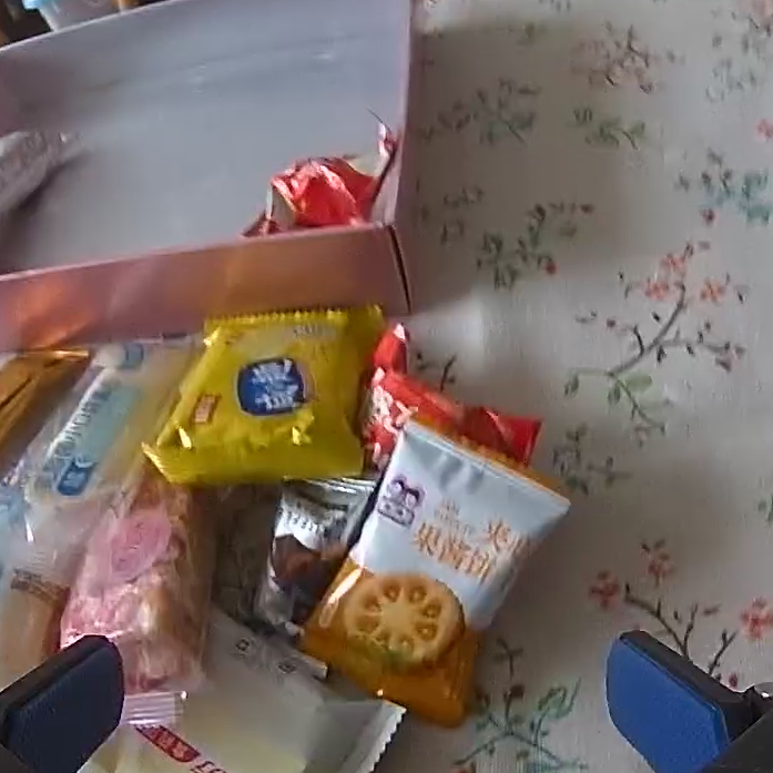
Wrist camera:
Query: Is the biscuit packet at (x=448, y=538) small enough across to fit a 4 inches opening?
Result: yes
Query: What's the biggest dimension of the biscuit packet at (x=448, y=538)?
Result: 2.8 inches
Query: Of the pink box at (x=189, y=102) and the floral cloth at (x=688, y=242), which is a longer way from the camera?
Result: the pink box
